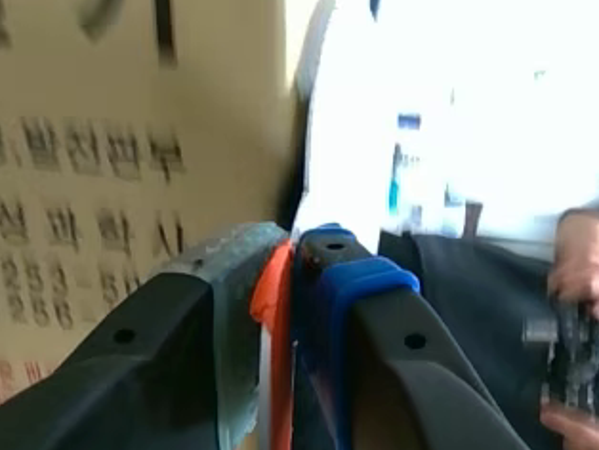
depth to the spot at 237,111 = 0.12 m
depth to the spot at 351,296 = 0.09 m
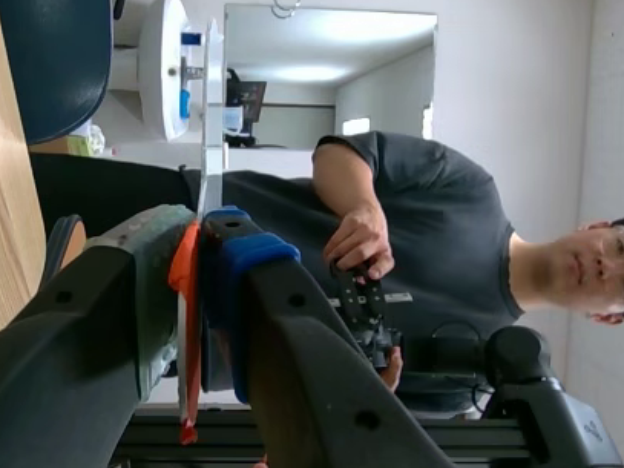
depth to the person at 448,250 = 1.08 m
depth to the spot at 526,462 = 0.88 m
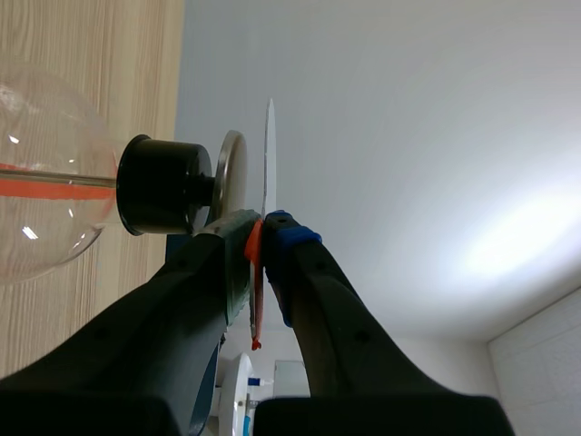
depth to the spot at 244,328 = 2.61 m
depth to the spot at 311,143 = 1.21 m
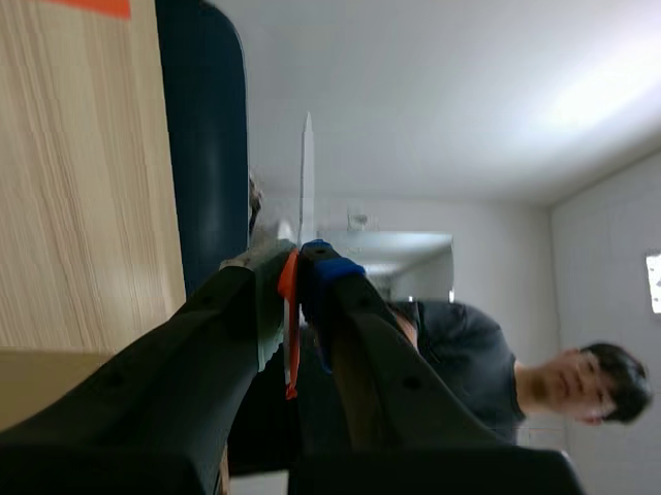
depth to the person at 485,362 = 1.02 m
depth to the spot at 271,53 = 1.39 m
